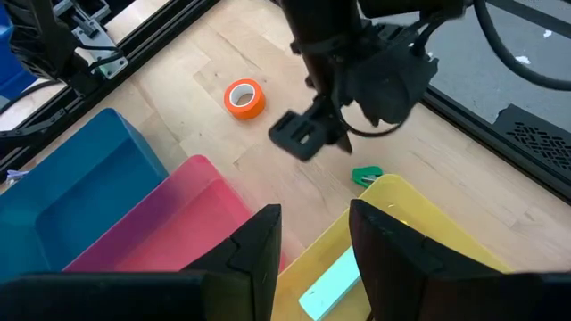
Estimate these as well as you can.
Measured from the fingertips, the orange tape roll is 35 cm away.
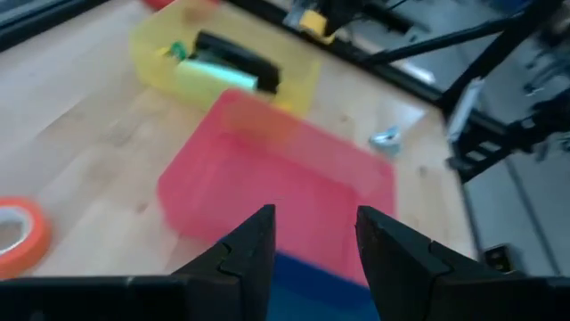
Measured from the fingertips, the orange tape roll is 25 cm away.
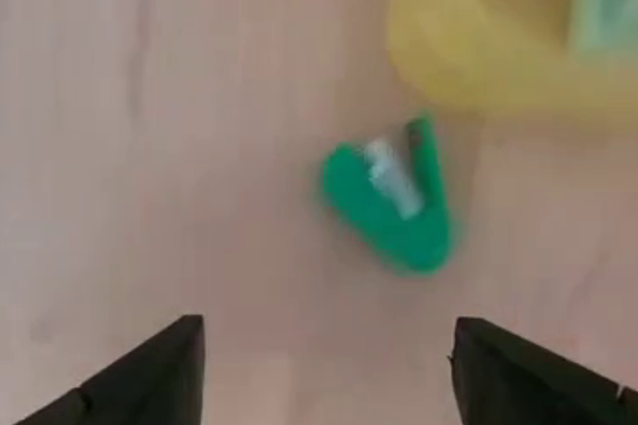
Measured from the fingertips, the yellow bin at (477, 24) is 9 cm away.
